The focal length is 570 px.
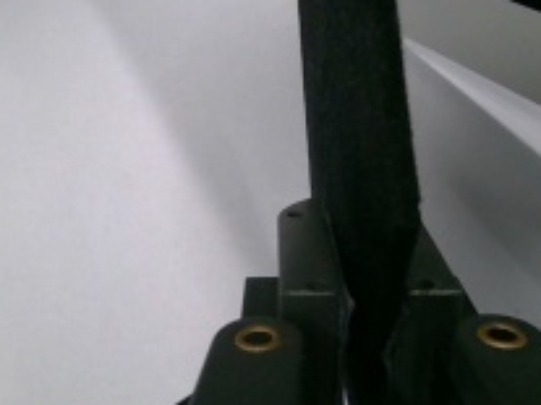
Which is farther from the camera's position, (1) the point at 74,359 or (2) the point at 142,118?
(2) the point at 142,118

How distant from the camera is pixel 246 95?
0.191 metres

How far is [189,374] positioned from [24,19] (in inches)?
7.23

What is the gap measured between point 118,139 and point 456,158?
0.372ft

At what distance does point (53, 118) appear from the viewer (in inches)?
8.48

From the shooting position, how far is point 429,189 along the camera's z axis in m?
0.155

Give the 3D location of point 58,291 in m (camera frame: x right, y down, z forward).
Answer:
(-0.065, 0.027, 0.177)

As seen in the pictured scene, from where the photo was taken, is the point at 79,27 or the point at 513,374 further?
the point at 79,27

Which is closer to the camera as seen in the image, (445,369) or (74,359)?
(445,369)

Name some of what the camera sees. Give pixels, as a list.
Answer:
- black stand [356, 129]

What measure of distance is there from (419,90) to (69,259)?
0.397 feet

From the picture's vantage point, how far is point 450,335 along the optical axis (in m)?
0.074

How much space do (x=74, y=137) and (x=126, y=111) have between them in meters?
0.021

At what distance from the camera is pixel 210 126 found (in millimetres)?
189

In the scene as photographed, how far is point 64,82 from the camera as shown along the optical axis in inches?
8.82

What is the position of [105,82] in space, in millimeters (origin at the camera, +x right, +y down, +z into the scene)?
(-62, -45, 217)

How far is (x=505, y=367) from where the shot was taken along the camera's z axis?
0.063 metres

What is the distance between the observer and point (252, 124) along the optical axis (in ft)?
0.605
